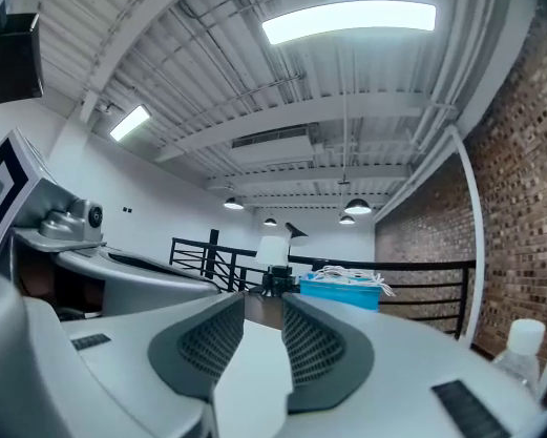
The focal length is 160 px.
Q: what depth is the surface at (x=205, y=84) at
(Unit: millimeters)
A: Roughly 1494 mm.
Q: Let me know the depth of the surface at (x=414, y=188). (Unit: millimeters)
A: The camera is 2450 mm from the surface at (x=414, y=188).
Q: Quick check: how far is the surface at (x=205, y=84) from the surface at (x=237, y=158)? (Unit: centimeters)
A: Close to 132.5 cm.
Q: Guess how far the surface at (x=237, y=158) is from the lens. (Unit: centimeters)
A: Roughly 267.2 cm from the viewpoint.
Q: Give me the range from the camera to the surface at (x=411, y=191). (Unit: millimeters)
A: Close to 2579 mm.
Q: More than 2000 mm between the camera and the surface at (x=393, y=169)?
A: yes
